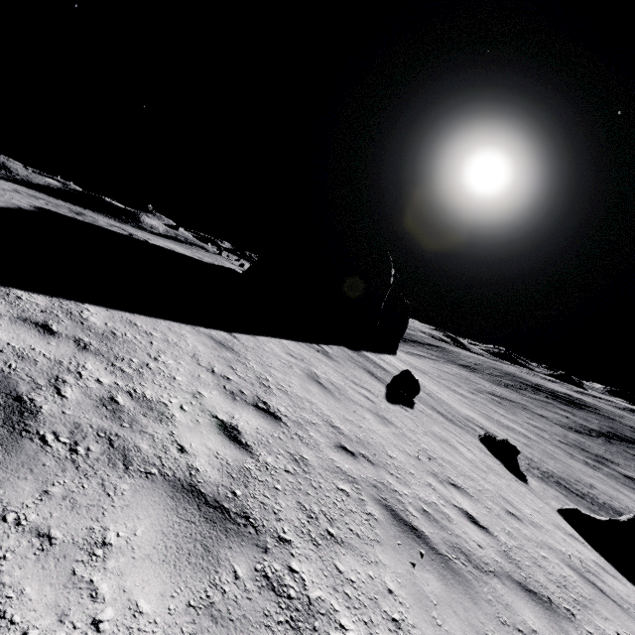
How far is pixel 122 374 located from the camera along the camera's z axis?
3.46 metres

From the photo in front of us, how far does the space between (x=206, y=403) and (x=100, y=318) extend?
1997 millimetres

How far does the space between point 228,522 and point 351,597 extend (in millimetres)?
1092

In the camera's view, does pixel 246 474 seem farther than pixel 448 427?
No

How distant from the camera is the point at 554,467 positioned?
1844 cm

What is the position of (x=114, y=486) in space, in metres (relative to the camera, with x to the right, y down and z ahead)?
(-1.38, 1.15, 2.17)

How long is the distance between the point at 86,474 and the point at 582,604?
635 centimetres

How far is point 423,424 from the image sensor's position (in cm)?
959

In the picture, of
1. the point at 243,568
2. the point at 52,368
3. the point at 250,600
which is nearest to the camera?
the point at 250,600

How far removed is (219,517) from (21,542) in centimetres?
118

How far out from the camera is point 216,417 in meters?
3.74

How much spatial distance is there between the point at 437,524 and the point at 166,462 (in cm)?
364

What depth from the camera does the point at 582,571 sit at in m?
5.59

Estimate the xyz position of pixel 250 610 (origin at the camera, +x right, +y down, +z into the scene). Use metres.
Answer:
(-0.40, 1.76, 1.91)

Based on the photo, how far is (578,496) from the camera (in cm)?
1470

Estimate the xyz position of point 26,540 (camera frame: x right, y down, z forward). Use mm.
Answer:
(-1479, 1131, 1612)

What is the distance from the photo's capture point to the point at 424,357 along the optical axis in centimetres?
6066

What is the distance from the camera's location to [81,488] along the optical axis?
2.02 meters

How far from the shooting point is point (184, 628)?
164cm

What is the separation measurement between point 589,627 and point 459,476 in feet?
9.52

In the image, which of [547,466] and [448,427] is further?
[547,466]

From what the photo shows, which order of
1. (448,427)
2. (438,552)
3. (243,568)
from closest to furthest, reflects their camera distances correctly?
1. (243,568)
2. (438,552)
3. (448,427)

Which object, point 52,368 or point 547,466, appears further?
point 547,466
